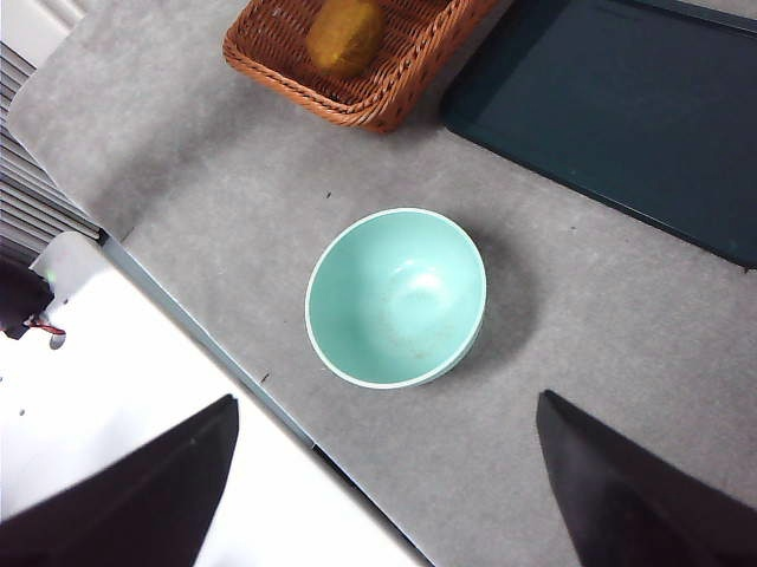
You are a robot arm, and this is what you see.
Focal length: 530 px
Prompt: Does the TCP fall short of the bowl at (396,299) after 610 mm along its heading? Yes or no?
Response: no

Prompt: how far left or right do the fingers have to go to be in line with the bowl at (396,299)
Measure in mm. Roughly is fine.
Response: Estimate: 6 mm to the right.

